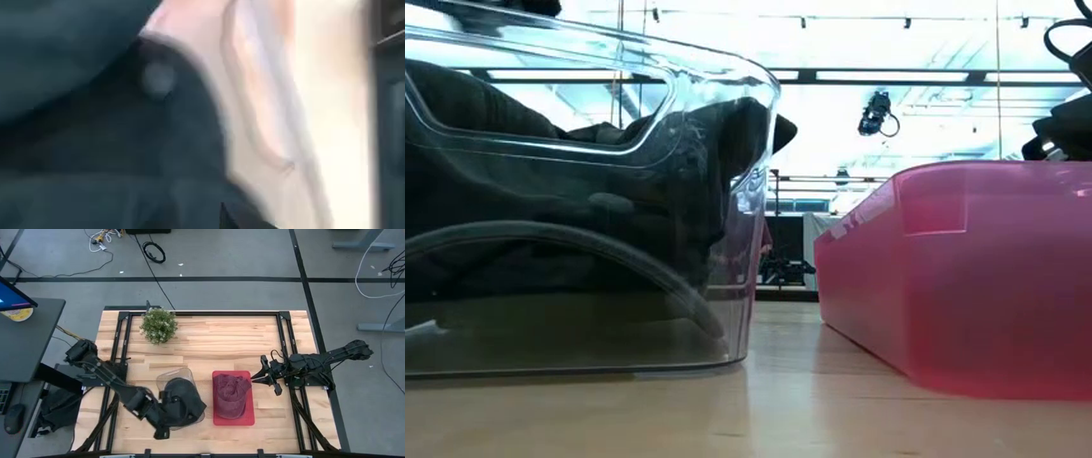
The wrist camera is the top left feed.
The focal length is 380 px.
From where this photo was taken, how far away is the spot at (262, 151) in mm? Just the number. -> 253
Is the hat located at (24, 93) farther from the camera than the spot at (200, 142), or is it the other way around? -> spot at (200, 142)
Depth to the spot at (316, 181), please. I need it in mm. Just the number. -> 256
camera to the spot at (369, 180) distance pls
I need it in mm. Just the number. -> 264
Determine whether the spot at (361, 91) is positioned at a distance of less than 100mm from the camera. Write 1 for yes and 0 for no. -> 0
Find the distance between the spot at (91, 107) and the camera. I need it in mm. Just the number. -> 203
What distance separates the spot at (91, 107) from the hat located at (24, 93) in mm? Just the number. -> 36
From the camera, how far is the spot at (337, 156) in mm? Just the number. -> 263
